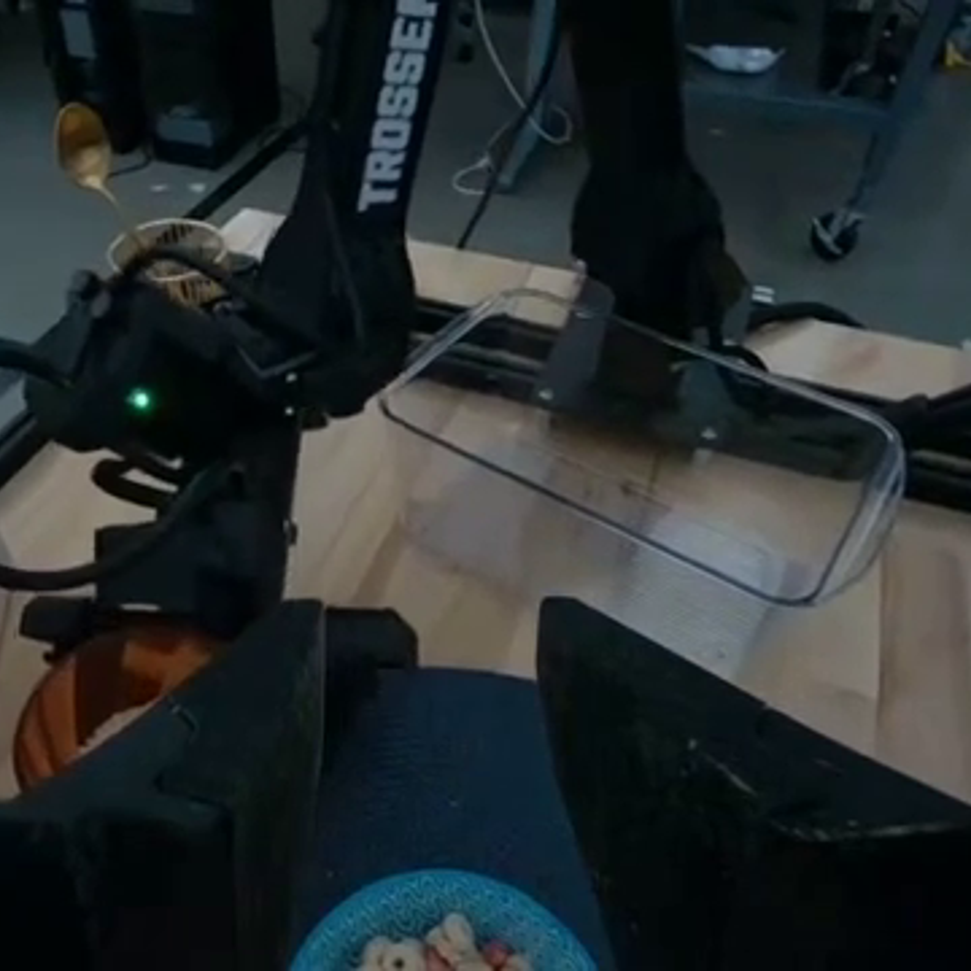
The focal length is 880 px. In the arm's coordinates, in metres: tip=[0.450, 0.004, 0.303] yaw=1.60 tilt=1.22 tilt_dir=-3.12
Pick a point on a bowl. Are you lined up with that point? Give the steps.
Bowl: at (405, 902)
Where the gripper would land if it went straight down: below the picture
Gap right in the picture ≈ 0.007 m
Gap up in the picture ≈ 0.084 m
Picture right, in the arm's axes = (cos(yaw), sin(yaw)) = (cos(1.60), sin(1.60)) = (-0.029, 1.000)
Picture up, in the arm's axes = (-sin(yaw), cos(yaw)) = (-1.000, -0.029)
Move = gap right × picture right + gap up × picture up = 0.007 × (-0.029, 1.000) + 0.084 × (-1.000, -0.029) = (-0.084, 0.005) m
Target = tip + move = (0.450, 0.004) + (-0.084, 0.005) = (0.366, 0.009) m
Length of the move = √((-0.084)² + 0.005²) = 0.084 m
Lined up (within 0.02 m)? 0.084 ≥ 0.02, so no
